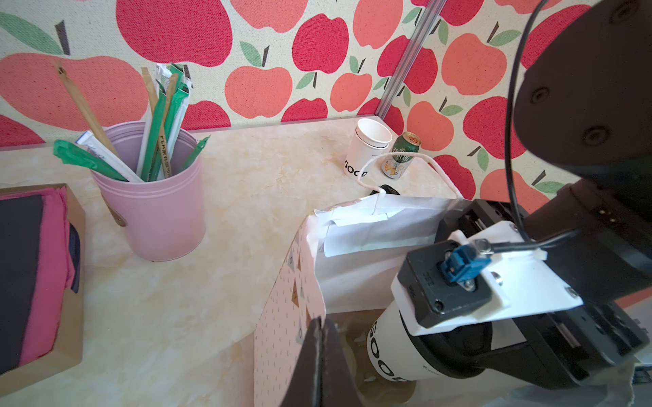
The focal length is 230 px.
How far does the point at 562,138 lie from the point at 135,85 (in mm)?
600

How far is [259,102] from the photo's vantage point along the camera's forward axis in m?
0.617

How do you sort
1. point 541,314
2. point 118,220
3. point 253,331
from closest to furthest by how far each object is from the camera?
point 541,314
point 118,220
point 253,331

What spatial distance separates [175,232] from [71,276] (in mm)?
110

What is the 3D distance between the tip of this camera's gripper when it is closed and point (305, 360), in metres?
0.025

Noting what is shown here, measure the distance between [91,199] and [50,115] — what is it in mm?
179

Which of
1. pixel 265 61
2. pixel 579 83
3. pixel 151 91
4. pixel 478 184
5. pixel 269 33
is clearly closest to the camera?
pixel 579 83

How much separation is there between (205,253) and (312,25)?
546 mm

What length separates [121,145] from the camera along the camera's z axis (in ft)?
0.925

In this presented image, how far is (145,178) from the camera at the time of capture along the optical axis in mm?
283

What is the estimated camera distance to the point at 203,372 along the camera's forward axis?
10.95 inches

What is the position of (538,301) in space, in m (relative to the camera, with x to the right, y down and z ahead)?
(0.113, 0.050, 0.118)

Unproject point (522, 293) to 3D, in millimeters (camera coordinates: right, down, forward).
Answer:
(104, 46, 118)

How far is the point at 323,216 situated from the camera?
0.151m

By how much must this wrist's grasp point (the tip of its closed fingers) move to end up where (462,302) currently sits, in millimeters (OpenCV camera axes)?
(68, -5, 14)

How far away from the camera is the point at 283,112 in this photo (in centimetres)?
68.4

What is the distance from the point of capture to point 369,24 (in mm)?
653

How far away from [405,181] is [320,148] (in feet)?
0.889

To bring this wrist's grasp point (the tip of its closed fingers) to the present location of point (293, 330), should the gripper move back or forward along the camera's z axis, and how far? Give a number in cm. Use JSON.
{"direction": "forward", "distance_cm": 4.8}

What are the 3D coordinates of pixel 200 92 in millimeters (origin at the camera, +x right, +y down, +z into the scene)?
(-273, -224, 515)

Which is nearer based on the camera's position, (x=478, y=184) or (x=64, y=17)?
(x=64, y=17)

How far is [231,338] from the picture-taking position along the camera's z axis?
0.308m

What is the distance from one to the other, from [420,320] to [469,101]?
2.626 ft

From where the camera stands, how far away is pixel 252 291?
13.91 inches

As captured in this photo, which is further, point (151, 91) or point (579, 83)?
point (151, 91)

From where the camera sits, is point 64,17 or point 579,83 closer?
point 579,83

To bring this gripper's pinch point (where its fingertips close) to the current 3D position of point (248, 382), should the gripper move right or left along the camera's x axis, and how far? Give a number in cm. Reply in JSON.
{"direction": "left", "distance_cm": 9.0}
